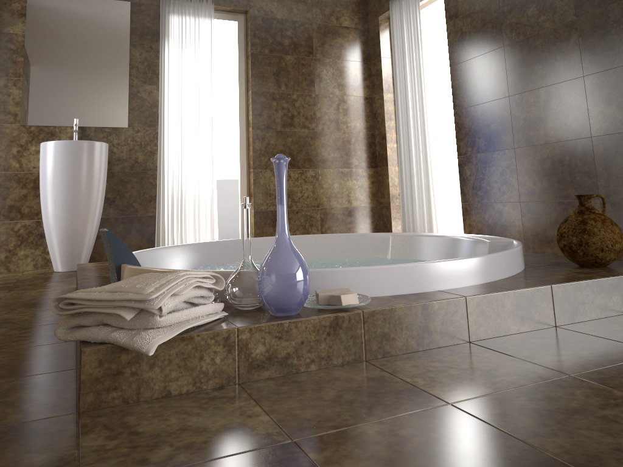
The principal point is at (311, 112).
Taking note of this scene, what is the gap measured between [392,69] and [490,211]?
1.90 metres

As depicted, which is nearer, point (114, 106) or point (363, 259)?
point (363, 259)

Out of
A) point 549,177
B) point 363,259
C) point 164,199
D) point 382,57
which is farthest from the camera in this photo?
point 382,57

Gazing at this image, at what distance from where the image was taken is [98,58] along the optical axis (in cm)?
426

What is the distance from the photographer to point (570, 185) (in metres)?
3.13

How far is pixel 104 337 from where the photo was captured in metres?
1.12

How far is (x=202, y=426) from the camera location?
975mm

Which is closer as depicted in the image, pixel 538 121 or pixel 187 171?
pixel 538 121

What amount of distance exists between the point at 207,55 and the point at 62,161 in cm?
153

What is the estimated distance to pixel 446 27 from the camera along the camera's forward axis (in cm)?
424

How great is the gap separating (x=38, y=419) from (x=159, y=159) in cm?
332

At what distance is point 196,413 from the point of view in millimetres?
1040

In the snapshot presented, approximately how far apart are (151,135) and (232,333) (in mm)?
3334

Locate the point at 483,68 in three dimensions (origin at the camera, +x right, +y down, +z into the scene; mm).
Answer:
(1255, -323, 3838)

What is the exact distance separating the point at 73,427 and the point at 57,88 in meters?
3.55

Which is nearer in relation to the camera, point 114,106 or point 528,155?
point 528,155

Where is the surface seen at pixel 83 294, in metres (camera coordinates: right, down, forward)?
(-0.51, 0.40, 1.17)

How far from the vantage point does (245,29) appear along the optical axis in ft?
16.3

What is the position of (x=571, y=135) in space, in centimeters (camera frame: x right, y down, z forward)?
(155, 14, 313)

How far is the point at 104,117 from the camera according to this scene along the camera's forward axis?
4.20 meters

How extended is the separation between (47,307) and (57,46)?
2482 mm

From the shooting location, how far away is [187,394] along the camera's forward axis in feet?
3.77

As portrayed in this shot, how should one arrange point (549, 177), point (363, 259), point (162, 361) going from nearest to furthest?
point (162, 361) → point (363, 259) → point (549, 177)
